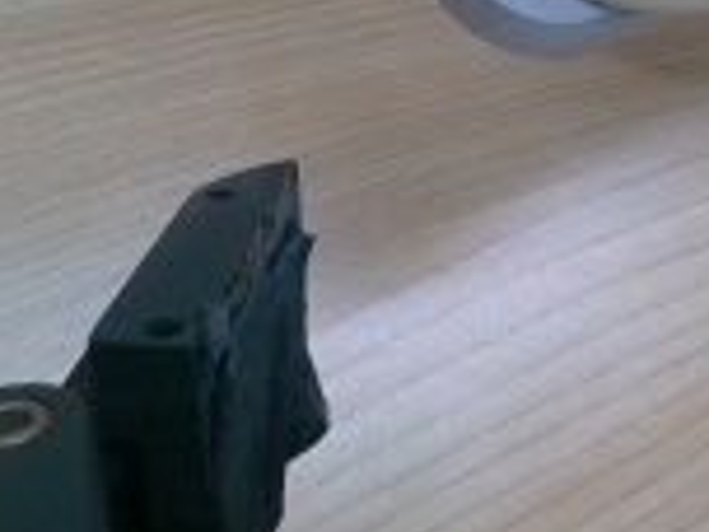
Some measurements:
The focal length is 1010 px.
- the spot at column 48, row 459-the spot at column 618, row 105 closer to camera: the spot at column 48, row 459
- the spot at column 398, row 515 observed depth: 17 centimeters
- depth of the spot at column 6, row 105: 18 centimeters
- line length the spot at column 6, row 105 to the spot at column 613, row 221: 12 centimeters
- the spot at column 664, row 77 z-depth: 23 centimeters
